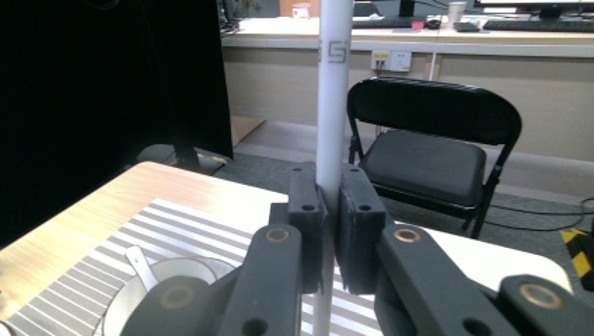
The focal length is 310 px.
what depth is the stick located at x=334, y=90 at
7.8 centimetres
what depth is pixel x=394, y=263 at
6.5 centimetres
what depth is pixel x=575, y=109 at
120.7 centimetres
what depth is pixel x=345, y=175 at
9.5 centimetres
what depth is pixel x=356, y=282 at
8.2 centimetres
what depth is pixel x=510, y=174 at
153.9 centimetres
